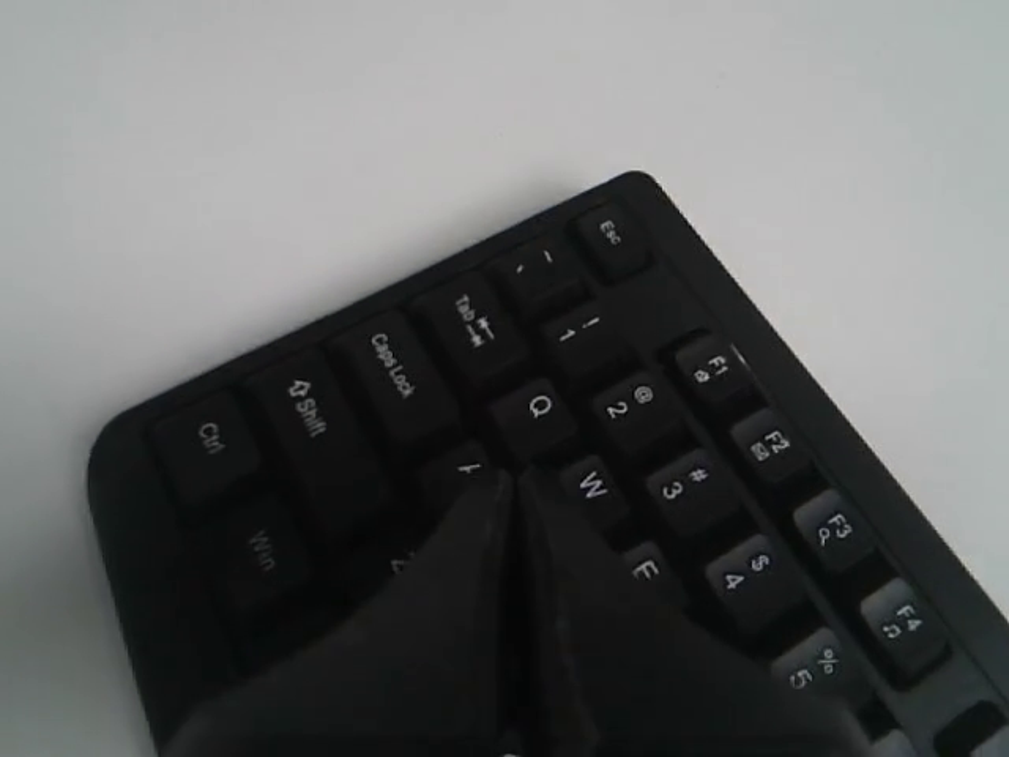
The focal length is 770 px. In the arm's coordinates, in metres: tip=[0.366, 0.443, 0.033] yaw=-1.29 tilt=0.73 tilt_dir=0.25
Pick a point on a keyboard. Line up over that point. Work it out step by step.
Keyboard: at (587, 346)
Where the gripper would land: (498, 589)
Gap right in the image ≈ 0.017 m
Gap up in the image ≈ 0.047 m
Image right, in the arm's axes = (cos(yaw), sin(yaw)) = (cos(-1.29), sin(-1.29)) = (0.277, -0.961)
Image up, in the arm's axes = (-sin(yaw), cos(yaw)) = (0.961, 0.277)
Move = gap right × image right + gap up × image up = 0.017 × (0.277, -0.961) + 0.047 × (0.961, 0.277) = (0.050, -0.003) m
New position = tip + move = (0.366, 0.443) + (0.050, -0.003) = (0.416, 0.440) m
Distance to move = √(0.050² + (-0.003)²) = 0.050 m
Lined up before moving (within 0.02 m)? 0.050 ≥ 0.02, so no
